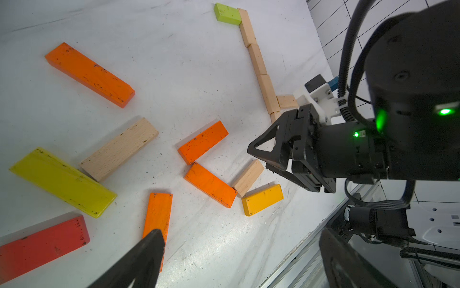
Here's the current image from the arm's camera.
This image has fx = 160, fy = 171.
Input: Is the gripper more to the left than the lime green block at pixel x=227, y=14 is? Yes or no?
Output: No
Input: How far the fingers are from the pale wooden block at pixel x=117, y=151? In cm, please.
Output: About 19 centimetres
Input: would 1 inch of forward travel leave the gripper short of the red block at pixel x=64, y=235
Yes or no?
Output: Yes
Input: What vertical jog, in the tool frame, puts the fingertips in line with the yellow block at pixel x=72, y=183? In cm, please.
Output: Down by 3 centimetres
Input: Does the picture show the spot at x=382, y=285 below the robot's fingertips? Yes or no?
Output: Yes
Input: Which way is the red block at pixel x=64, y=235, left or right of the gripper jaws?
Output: Left
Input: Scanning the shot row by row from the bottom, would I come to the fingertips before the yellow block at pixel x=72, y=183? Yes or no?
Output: Yes
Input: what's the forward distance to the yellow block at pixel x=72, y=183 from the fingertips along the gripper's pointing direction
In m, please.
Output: About 0.08 metres
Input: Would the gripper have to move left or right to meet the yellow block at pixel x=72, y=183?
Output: Left
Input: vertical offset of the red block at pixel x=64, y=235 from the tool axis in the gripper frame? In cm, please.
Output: Down by 7 centimetres
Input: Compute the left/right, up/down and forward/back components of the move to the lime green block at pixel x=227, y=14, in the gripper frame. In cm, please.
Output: Left by 2 centimetres / up by 17 centimetres / forward by 38 centimetres
